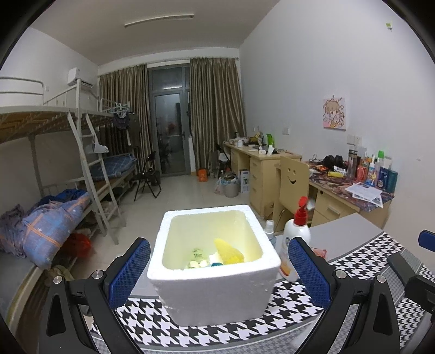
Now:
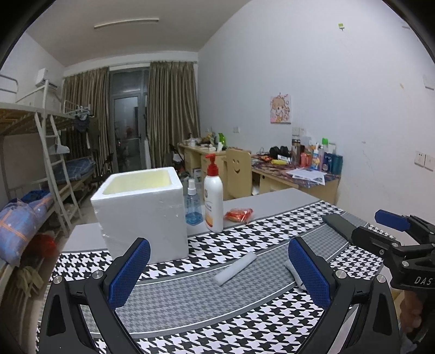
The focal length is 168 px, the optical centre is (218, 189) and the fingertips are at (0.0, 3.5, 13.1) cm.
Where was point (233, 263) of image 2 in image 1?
[308, 323]
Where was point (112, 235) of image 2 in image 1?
[175, 308]
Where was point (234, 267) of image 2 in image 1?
[310, 329]
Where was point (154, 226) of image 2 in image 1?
[233, 300]
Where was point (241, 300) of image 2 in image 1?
out of view
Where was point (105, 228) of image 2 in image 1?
[168, 303]
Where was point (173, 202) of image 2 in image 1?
[265, 280]
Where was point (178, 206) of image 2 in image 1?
[270, 282]
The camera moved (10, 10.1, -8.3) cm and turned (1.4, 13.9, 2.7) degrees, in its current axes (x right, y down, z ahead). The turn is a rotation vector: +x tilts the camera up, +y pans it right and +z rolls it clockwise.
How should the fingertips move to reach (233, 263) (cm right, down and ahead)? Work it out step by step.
Same point in image 1: (308, 323)
Lens distortion: too large to triangulate
Depth by eye ≈ 31.1 cm
Right of the camera ≈ 2.9 cm
Down from the camera ≈ 14.7 cm
From the fingertips = (right, down, depth) - fingertips = (2.9, 14.7, 31.1) - (0.0, 3.5, 13.1) = (2.9, 11.2, 18.0) cm
Between the fingers? no
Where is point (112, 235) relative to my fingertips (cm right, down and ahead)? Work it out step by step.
Same point in image 1: (175, 308)
Lens distortion: too large to triangulate
Depth by eye ≈ 26.1 cm
Right of the camera ≈ -20.0 cm
Down from the camera ≈ 8.7 cm
From the fingertips = (right, down, depth) - fingertips = (-20.0, 8.7, 26.1) - (0.0, 3.5, 13.1) = (-20.0, 5.2, 13.0) cm
Between the fingers? no
